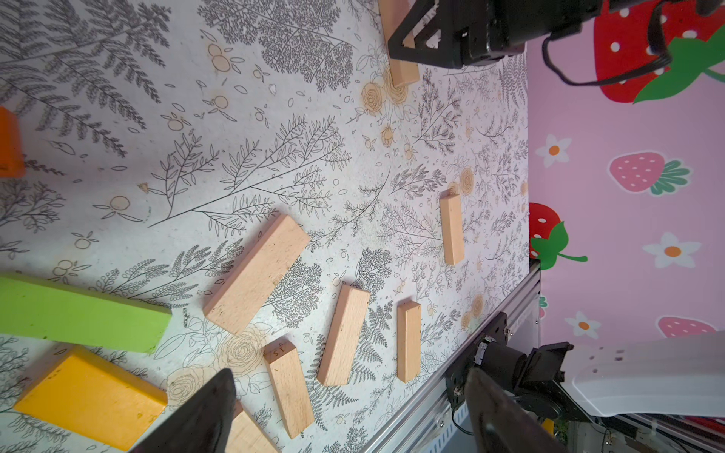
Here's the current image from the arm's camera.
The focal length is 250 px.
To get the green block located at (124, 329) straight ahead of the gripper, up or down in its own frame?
down

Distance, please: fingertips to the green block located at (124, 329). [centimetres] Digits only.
14.2

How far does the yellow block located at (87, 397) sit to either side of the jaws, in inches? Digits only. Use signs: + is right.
-5.8

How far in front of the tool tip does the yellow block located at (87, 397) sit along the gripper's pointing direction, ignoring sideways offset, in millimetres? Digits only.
24

